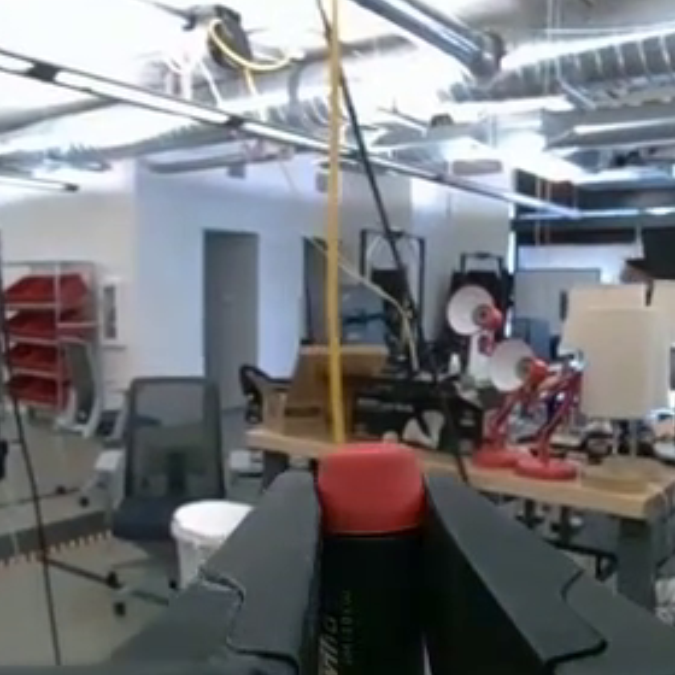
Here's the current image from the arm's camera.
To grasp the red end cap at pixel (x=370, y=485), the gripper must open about 0.013 m.
